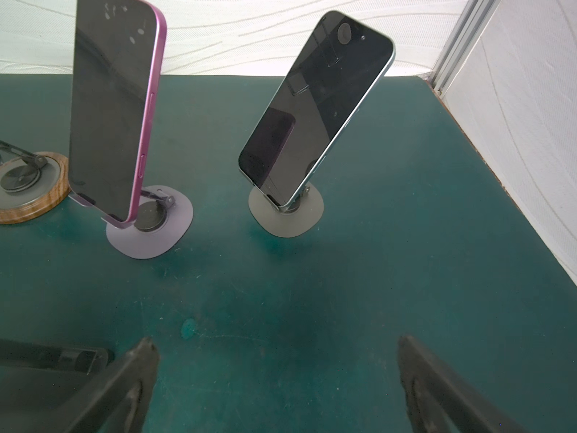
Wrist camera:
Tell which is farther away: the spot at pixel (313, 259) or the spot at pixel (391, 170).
spot at pixel (391, 170)
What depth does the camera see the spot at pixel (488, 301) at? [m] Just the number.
0.25
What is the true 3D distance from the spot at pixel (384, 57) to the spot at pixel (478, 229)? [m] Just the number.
0.22
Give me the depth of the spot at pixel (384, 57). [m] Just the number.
0.18
